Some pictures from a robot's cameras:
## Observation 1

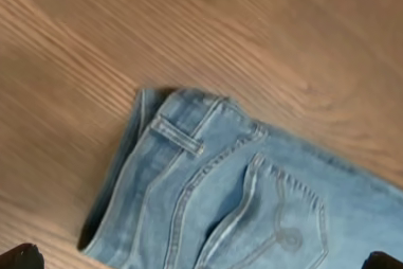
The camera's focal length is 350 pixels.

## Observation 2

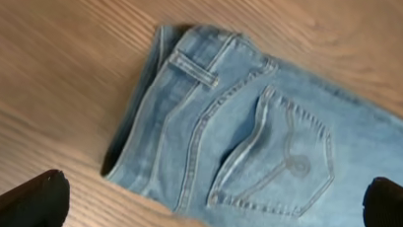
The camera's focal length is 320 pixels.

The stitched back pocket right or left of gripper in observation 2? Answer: right
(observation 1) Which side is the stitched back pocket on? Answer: right
